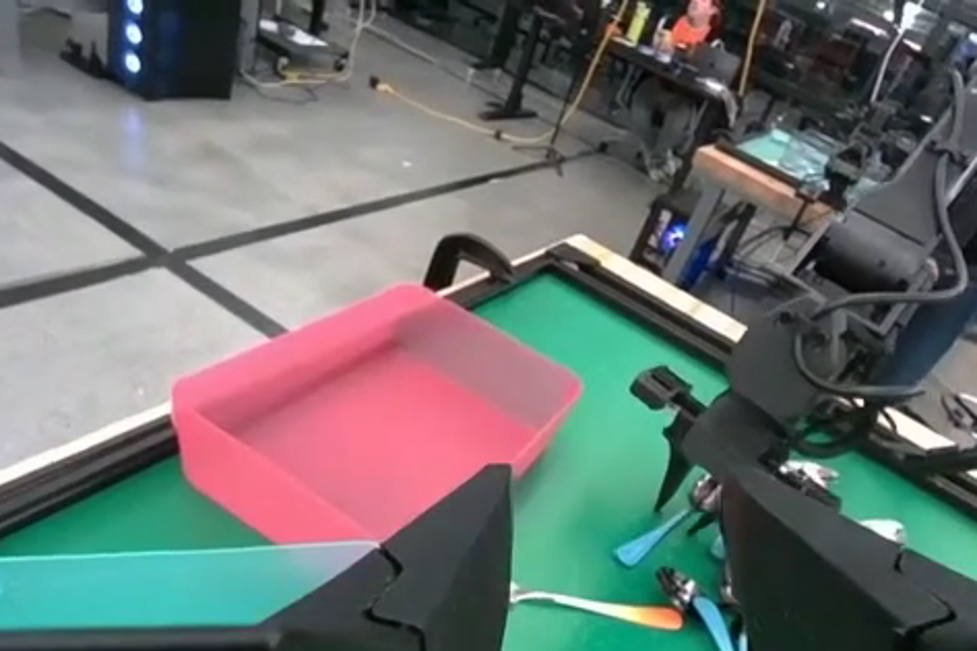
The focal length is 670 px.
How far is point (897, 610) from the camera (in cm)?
6.1
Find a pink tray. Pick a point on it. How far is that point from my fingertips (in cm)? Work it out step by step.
Where the fingertips would meet: pixel (618, 495), depth ≈ 11.0 cm
Pink tray: pixel (350, 420), depth ≈ 51.3 cm
Forward = object depth − fingertip depth = 51.3 − 11.0 = 40.3 cm
Right of the fingertips ≈ -16.8 cm
Down from the fingertips ≈ 1.3 cm
Total distance = √(forward² + right² + down²) = √(40.3² + (-16.8)² + 1.3²) = 43.7 cm
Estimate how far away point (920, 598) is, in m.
0.06
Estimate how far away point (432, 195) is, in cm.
294.6
